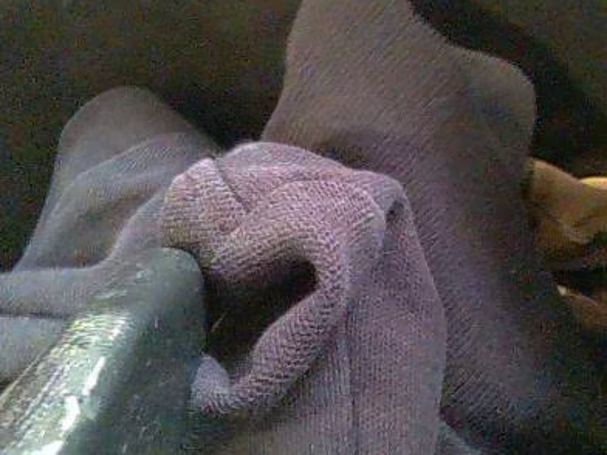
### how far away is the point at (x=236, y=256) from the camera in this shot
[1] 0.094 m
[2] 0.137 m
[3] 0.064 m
[1]

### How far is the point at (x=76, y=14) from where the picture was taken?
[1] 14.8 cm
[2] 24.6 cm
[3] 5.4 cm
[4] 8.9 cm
[1]

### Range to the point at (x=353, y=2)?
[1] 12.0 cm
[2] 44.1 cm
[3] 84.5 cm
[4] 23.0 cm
[1]

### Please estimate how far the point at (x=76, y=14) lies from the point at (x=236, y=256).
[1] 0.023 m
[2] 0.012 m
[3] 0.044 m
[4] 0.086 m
[4]

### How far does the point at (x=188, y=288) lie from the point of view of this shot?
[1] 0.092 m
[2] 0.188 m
[1]

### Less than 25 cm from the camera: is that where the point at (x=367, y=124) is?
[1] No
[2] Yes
[2]

